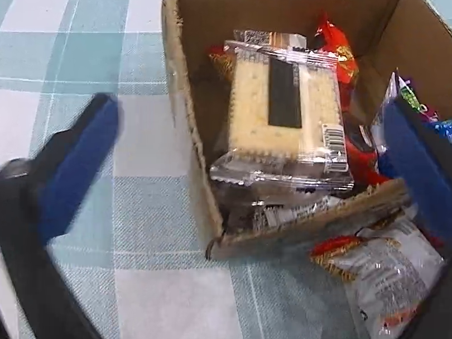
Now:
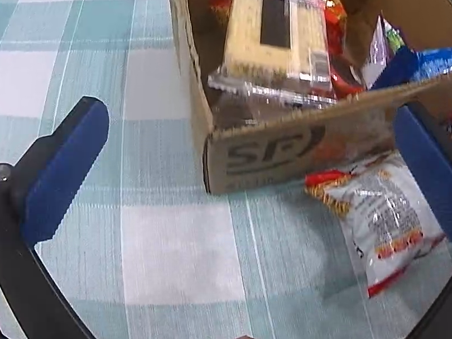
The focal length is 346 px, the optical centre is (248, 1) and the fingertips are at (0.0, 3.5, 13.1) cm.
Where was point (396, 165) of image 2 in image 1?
[405, 232]
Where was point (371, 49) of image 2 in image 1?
[383, 107]
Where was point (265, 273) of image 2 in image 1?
[267, 336]
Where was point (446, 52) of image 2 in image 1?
out of view
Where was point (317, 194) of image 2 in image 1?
[323, 263]
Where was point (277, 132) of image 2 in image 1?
[290, 232]
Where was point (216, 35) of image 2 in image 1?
[215, 87]
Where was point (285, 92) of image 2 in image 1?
[297, 177]
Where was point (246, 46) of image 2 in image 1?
[252, 128]
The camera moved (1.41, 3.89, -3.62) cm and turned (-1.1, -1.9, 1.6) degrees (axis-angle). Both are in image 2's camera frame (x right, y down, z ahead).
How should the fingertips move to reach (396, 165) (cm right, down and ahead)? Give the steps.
In image 1: (405, 232)
Lens distortion: too large to triangulate
Depth ≈ 22.8 cm
Right of the camera ≈ 11.5 cm
Down from the camera ≈ 12.7 cm
Offset = (right, down, depth) - fingertips = (11.5, 12.7, 22.8) - (0.0, 3.5, 13.1) = (11.5, 9.2, 9.7) cm
Is that point where the fingertips would close? no
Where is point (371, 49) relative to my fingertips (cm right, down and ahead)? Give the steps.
In image 1: (383, 107)
Lens distortion: too large to triangulate
Depth ≈ 32.6 cm
Right of the camera ≈ 12.3 cm
Down from the camera ≈ 4.8 cm
Offset = (right, down, depth) - fingertips = (12.3, 4.8, 32.6) - (0.0, 3.5, 13.1) = (12.3, 1.3, 19.5) cm
Is that point where the fingertips would close? no
